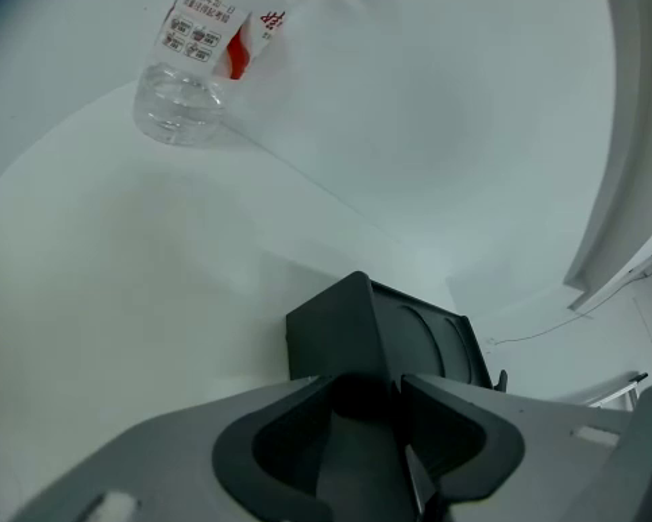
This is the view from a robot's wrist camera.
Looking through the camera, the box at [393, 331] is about 12 centimetres away.
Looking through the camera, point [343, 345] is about 10 centimetres away.
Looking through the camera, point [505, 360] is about 130 centimetres away.
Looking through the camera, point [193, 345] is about 10 centimetres away.
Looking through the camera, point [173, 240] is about 13 centimetres away.
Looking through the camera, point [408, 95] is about 20 centimetres away.
